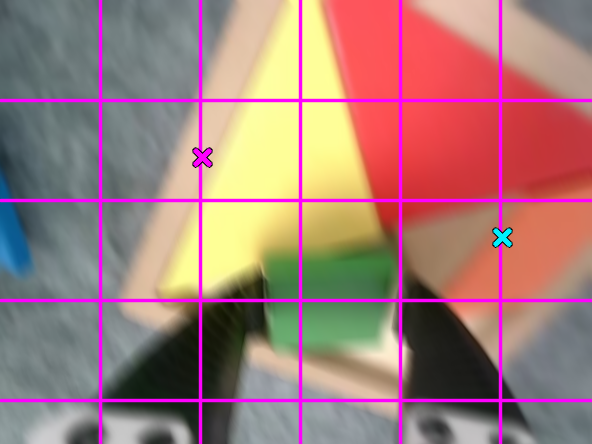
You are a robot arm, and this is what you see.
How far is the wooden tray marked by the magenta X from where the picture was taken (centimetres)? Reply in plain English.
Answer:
The camera's distance to the wooden tray marked by the magenta X comes out to 11.4 centimetres.
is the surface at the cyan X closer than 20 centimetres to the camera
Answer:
yes
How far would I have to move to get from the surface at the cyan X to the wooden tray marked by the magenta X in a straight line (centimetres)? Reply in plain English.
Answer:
In the real scene, the surface at the cyan X and the wooden tray marked by the magenta X are separated by 9.2 centimetres, point to point.
